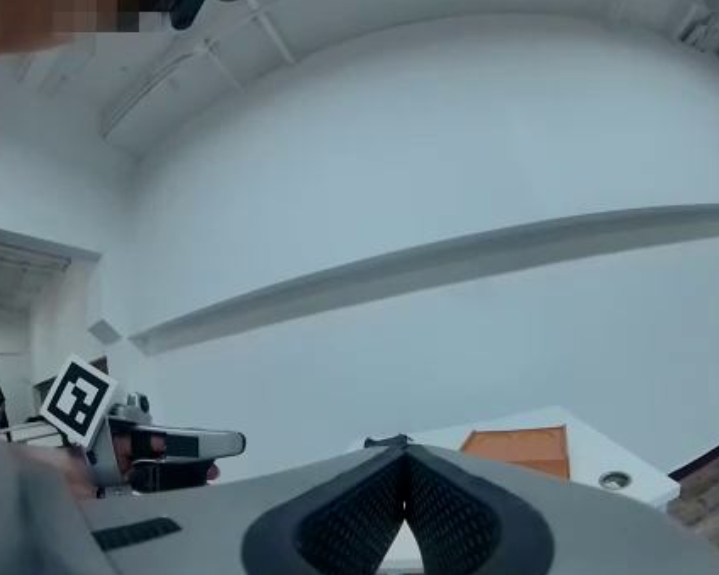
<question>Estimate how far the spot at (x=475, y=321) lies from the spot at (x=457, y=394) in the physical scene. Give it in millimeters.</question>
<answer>340 millimeters.</answer>
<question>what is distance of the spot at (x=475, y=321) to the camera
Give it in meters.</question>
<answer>1.037 meters.</answer>
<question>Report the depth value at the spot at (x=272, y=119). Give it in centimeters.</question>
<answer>145.1 centimeters.</answer>
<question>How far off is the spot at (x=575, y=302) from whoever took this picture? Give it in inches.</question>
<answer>35.3 inches.</answer>
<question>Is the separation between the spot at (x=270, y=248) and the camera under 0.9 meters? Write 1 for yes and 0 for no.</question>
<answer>0</answer>
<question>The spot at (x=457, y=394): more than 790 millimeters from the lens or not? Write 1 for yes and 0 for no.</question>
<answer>1</answer>
